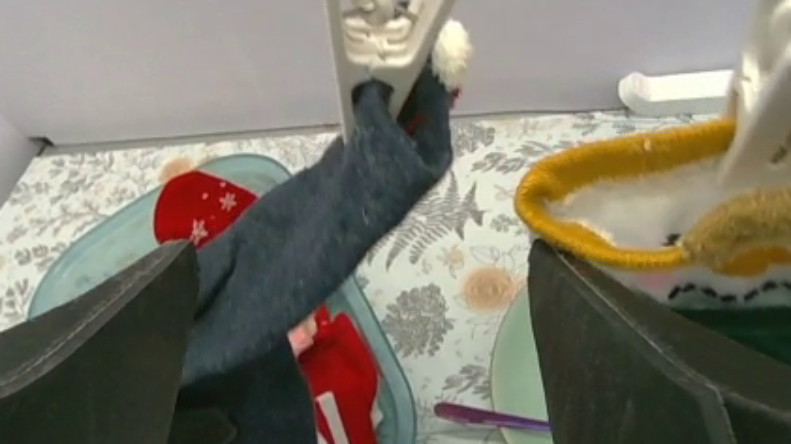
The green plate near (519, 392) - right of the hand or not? yes
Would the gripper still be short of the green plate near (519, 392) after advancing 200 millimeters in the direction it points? no
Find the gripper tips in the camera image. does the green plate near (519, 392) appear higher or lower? lower
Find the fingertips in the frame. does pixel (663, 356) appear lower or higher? lower
